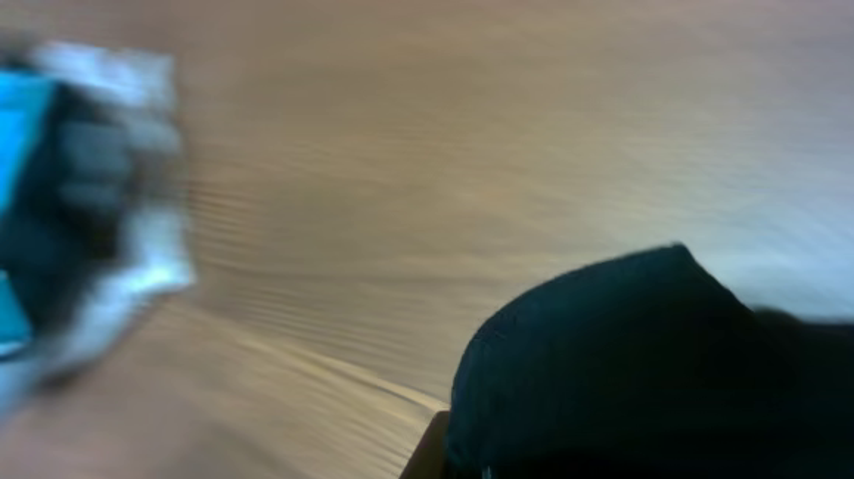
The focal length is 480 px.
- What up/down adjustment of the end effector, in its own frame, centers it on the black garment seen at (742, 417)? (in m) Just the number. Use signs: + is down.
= 0.073
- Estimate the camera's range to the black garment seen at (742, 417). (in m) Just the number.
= 0.202
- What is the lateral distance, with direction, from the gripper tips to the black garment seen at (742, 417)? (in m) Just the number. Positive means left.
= -0.117
